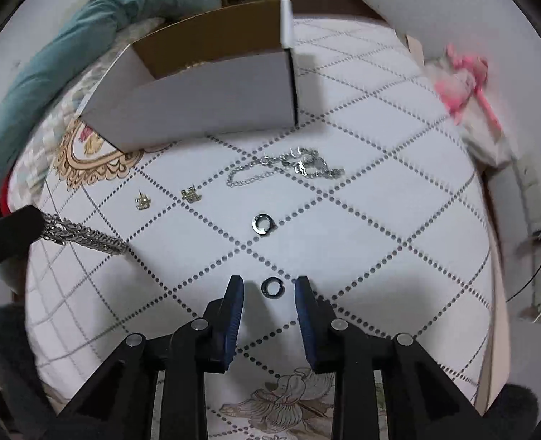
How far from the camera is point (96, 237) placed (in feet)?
0.419

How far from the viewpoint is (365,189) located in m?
0.138

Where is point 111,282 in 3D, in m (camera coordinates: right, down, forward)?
(-0.137, 0.053, 0.148)

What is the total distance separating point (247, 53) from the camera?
19.1cm

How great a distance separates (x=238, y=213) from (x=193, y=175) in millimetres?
51

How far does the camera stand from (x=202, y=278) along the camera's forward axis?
13.8 centimetres

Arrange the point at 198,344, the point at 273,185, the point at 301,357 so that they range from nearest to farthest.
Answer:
the point at 198,344 < the point at 301,357 < the point at 273,185

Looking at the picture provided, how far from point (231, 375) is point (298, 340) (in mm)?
52

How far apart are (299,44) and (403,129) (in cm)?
15.9

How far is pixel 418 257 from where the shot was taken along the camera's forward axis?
0.120 m

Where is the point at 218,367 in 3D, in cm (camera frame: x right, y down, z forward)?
(-1.8, 5.1, 6.3)

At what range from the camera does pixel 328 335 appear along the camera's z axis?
0.075 m

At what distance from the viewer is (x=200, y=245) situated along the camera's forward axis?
0.145 m

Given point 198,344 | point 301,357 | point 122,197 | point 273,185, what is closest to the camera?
point 198,344

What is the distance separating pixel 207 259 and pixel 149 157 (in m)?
0.114

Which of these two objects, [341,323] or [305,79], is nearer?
[341,323]

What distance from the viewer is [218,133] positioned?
0.169 meters

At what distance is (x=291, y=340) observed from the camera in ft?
0.391

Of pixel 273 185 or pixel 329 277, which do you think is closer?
pixel 329 277

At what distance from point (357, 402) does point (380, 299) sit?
0.088 metres

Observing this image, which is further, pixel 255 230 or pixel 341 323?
pixel 255 230

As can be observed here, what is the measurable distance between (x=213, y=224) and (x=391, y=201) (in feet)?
0.403

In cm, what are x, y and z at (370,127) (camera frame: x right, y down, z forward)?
(7.9, -7.3, 15.1)
